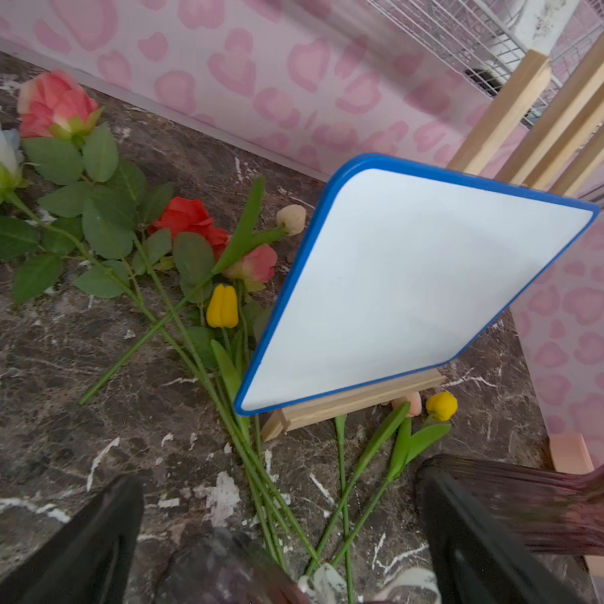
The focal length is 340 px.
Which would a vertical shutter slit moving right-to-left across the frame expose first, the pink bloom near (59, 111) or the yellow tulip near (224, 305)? The yellow tulip
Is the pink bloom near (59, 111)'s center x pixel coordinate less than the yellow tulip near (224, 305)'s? Yes
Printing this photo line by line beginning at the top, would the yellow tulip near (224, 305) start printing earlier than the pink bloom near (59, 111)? No
